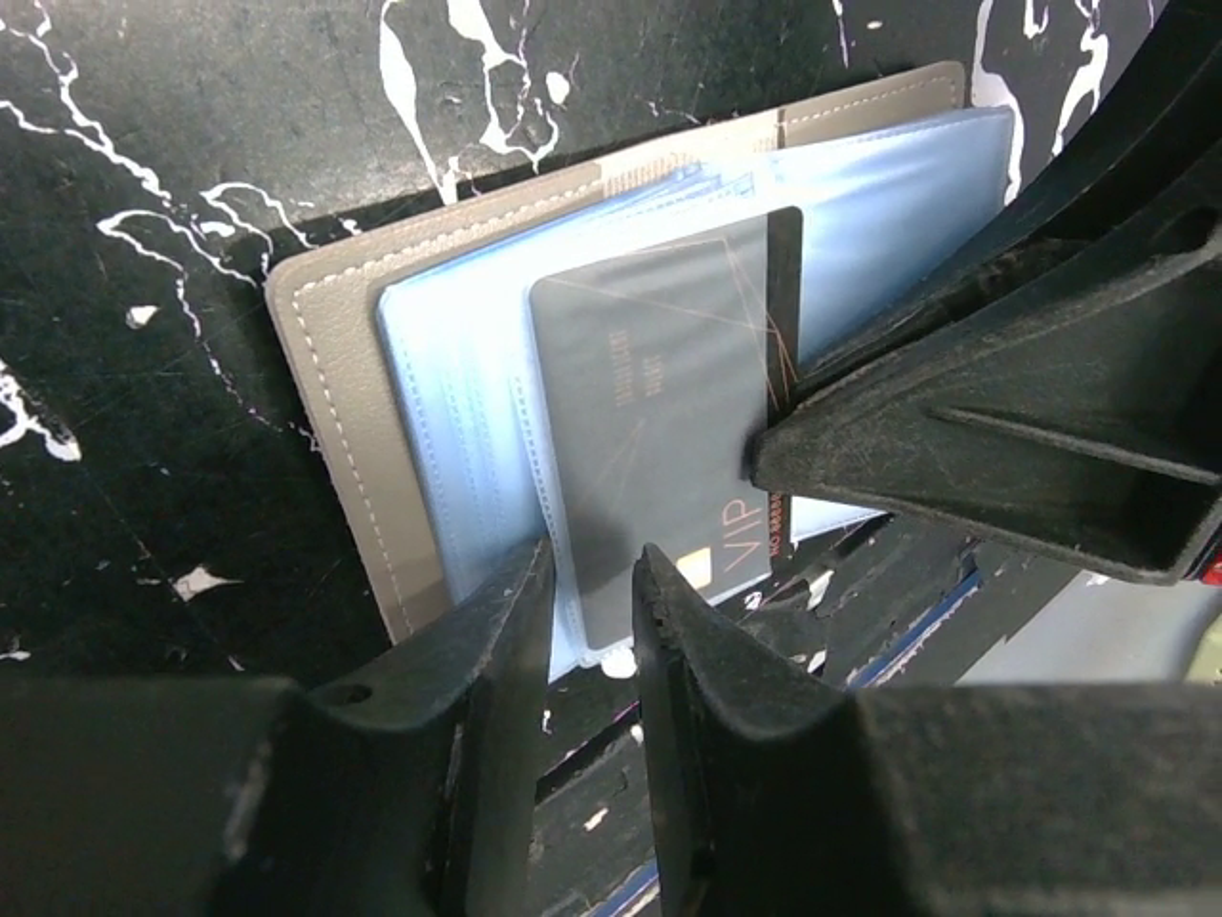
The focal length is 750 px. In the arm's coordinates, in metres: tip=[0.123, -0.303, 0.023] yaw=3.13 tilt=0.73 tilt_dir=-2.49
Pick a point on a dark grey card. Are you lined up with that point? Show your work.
Dark grey card: at (650, 440)
Spot straight below the gripper: (588, 558)
Gap right in the picture ≈ 0.013 m
Gap up in the picture ≈ 0.024 m
Picture right, in the arm's axes = (cos(yaw), sin(yaw)) = (cos(3.13), sin(3.13)) = (-1.000, 0.012)
Picture up, in the arm's axes = (-sin(yaw), cos(yaw)) = (-0.012, -1.000)
Move = gap right * picture right + gap up * picture up = 0.013 * (-1.000, 0.012) + 0.024 * (-0.012, -1.000) = (-0.013, -0.024) m
Target = tip + move = (0.123, -0.303) + (-0.013, -0.024) = (0.110, -0.327) m
Distance to move = sqrt((-0.013)^2 + (-0.024)^2) = 0.027 m
Lined up (within 0.02 m)? 0.027 >= 0.02, so no
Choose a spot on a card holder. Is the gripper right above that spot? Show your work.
Card holder: at (335, 383)
Spot straight below the gripper: (588, 558)
Gap right in the picture ≈ -0.042 m
Gap up in the picture ≈ 0.044 m
Picture right, in the arm's axes = (cos(yaw), sin(yaw)) = (cos(3.13), sin(3.13)) = (-1.000, 0.012)
Picture up, in the arm's axes = (-sin(yaw), cos(yaw)) = (-0.012, -1.000)
Move = gap right * picture right + gap up * picture up = -0.042 * (-1.000, 0.012) + 0.044 * (-0.012, -1.000) = (0.041, -0.045) m
Target = tip + move = (0.123, -0.303) + (0.041, -0.045) = (0.164, -0.348) m
Distance to move = sqrt(0.041^2 + (-0.045)^2) = 0.061 m
Lined up (within 0.02 m)? 0.061 >= 0.02, so no
